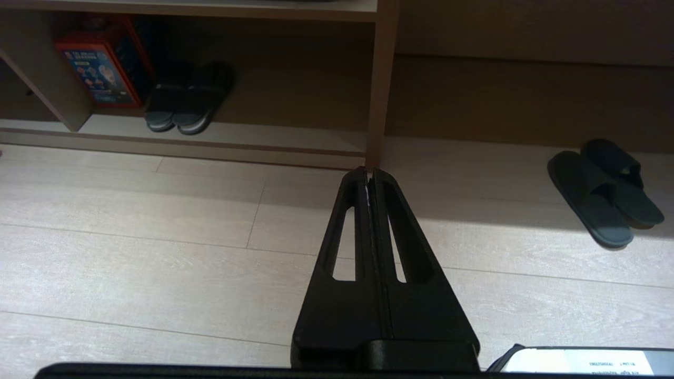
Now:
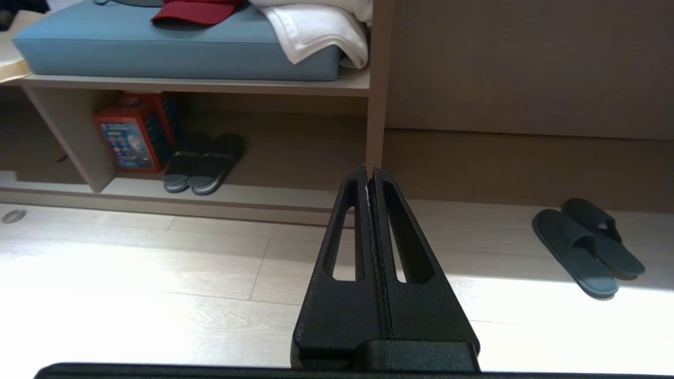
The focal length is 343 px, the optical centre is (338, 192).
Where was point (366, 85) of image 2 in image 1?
[373, 7]
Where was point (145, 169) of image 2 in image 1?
[124, 105]
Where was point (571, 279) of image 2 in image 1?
[583, 228]
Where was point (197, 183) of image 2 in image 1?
[183, 122]
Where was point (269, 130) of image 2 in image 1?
[261, 57]
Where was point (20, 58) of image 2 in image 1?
out of view
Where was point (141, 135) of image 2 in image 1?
[113, 65]
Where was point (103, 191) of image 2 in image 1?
[81, 130]
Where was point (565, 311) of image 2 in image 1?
[573, 261]
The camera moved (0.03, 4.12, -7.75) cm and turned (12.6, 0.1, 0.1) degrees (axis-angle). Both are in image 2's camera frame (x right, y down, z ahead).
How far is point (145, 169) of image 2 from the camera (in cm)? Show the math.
Same point in image 1: (124, 105)
Lens distortion: small
Corrected for the turn = (124, 105) rotated by (-12.6, -0.1, -0.1) degrees = (130, 183)
Shift in x = 130 - 145 = -15 px
Pixels from centre = 130 - 338 = -208 px
Depth = (focal length × move right - pixels from centre × move ahead) / shift = (343 × 0.03 - (-208) × (-7.75)) / (-15) = (10.29 - 1612) / (-15) = -1601.71 / (-15) = 106.8 cm
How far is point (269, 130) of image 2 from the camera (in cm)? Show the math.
Same point in image 1: (261, 57)
Lens distortion: small
Corrected for the turn = (261, 57) rotated by (-12.6, -0.1, -0.1) degrees = (265, 138)
Shift in y = 138 - 130 = 8 px, too small to triangulate
Estimated depth ≈ 123.1 cm
